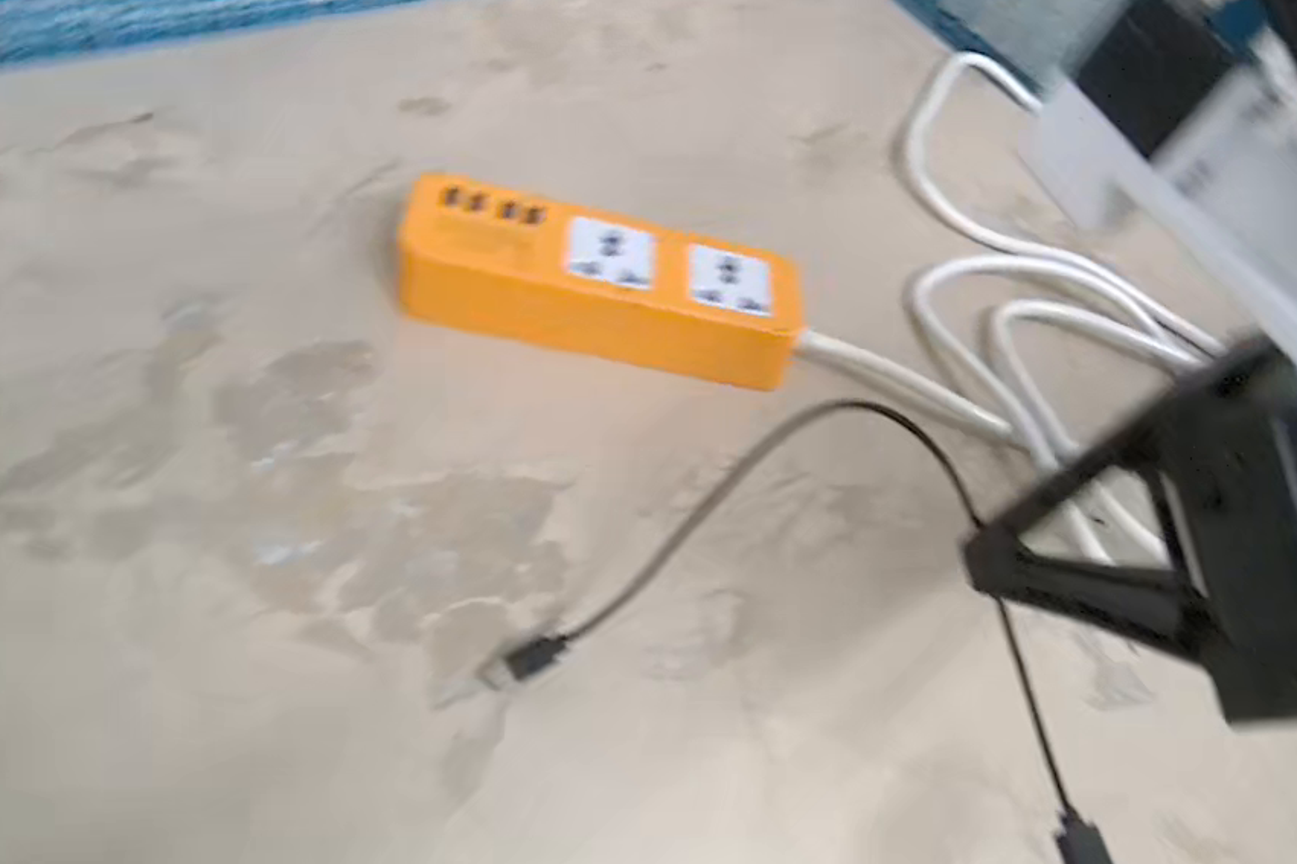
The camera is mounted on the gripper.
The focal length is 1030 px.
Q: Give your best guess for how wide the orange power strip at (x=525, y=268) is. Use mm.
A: 55 millimeters
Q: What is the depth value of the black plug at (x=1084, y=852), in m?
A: 0.344 meters
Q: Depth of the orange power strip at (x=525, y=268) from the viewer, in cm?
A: 38.5 centimeters
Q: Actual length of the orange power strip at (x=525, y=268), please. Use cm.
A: 15.3 centimeters
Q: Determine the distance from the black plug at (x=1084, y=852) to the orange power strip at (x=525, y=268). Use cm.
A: 27.9 centimeters
